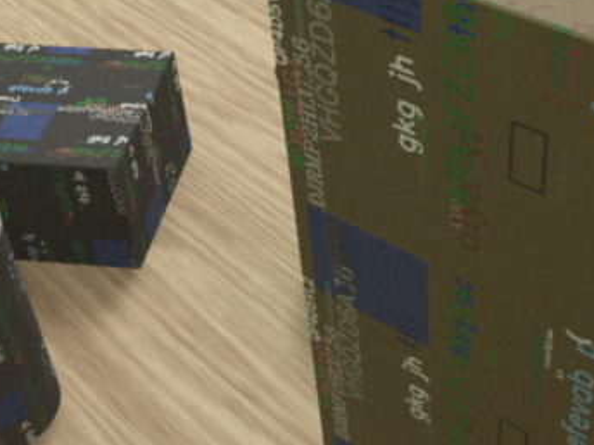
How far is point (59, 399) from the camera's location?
571 mm

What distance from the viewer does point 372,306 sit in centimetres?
37.4

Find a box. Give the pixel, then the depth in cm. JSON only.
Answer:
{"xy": [44, 144], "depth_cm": 61.3}

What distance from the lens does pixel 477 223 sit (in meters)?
0.314

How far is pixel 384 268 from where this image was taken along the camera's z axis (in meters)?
0.357

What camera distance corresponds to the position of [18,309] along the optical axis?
51.7 cm

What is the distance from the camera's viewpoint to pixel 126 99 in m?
0.636
